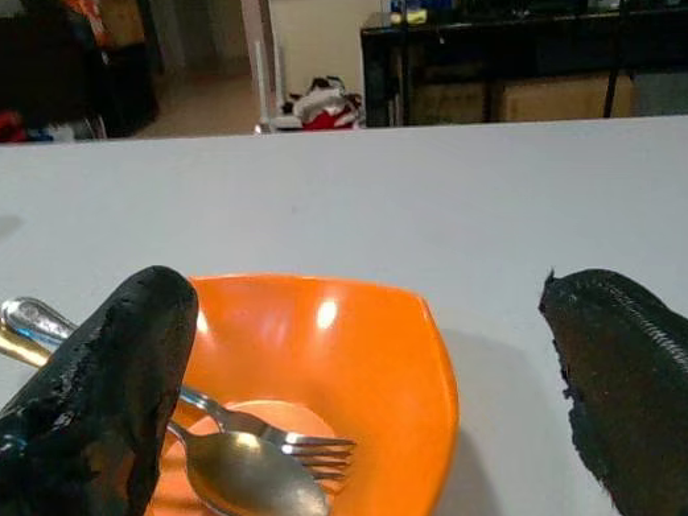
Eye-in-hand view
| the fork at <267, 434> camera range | 9.6 in. |
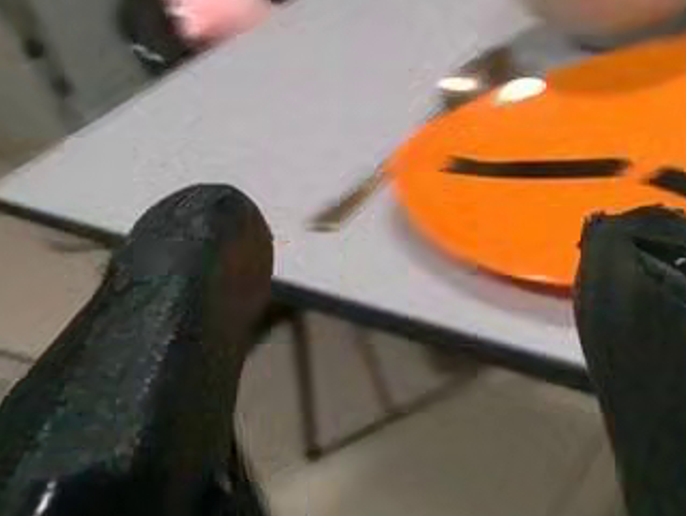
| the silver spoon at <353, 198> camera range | 19.3 in. |
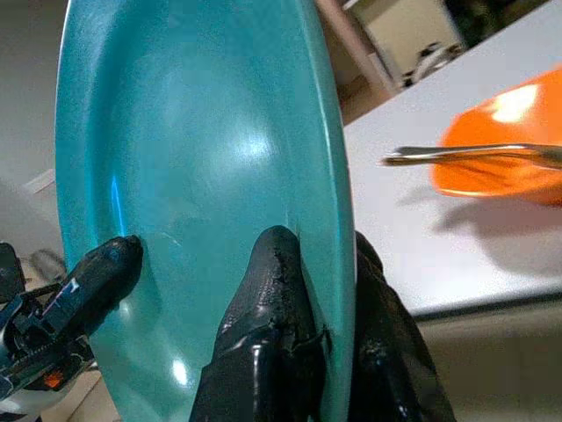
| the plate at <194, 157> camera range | 5.5 in. |
